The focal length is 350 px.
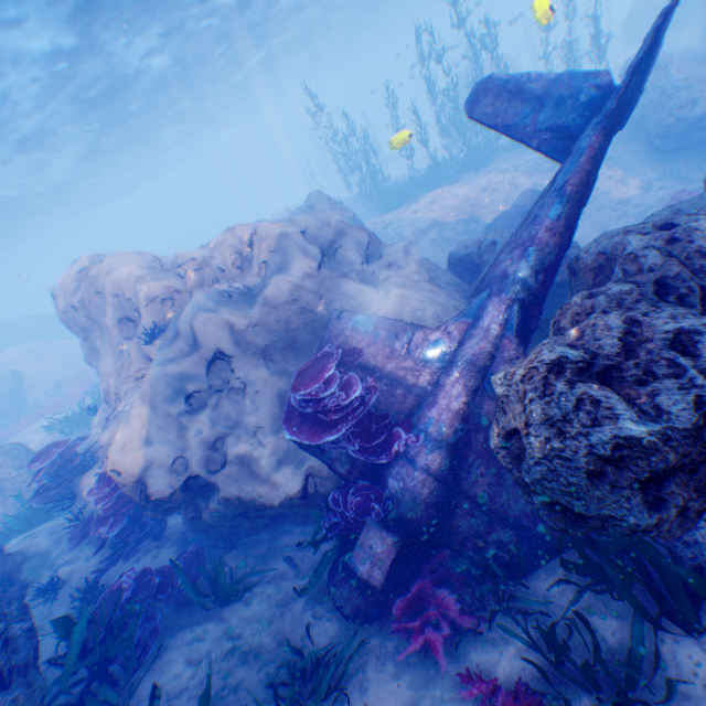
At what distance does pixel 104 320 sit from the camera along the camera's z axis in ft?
33.4

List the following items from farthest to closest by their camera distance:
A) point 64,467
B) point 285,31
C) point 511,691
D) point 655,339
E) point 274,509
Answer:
point 285,31 → point 64,467 → point 274,509 → point 511,691 → point 655,339

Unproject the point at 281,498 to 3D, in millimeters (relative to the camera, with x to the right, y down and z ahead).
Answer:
(-1261, 2570, 6254)

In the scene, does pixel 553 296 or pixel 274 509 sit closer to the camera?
pixel 553 296

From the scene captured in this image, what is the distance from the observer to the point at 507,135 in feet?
21.3

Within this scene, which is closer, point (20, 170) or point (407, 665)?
point (407, 665)

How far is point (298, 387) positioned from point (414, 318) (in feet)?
9.56

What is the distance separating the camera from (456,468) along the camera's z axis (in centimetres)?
511

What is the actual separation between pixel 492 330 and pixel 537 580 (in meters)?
3.39

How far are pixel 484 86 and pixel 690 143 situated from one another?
12248 millimetres

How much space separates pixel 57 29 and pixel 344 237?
15.2m

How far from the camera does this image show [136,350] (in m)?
9.50

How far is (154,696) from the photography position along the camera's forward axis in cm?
416

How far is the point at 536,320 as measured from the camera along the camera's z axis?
5.41 metres

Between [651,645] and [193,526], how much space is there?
7442 millimetres

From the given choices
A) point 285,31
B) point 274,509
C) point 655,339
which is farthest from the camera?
point 285,31

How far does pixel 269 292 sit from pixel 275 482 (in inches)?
146

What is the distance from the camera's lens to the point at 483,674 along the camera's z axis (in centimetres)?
411

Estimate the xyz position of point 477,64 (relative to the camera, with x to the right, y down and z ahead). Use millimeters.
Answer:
(6339, -14735, 18031)

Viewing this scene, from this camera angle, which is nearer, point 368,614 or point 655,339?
point 655,339

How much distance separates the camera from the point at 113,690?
4613 millimetres

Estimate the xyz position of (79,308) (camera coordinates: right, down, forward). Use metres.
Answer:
(-8.25, -1.35, 10.67)

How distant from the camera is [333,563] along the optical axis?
227 inches
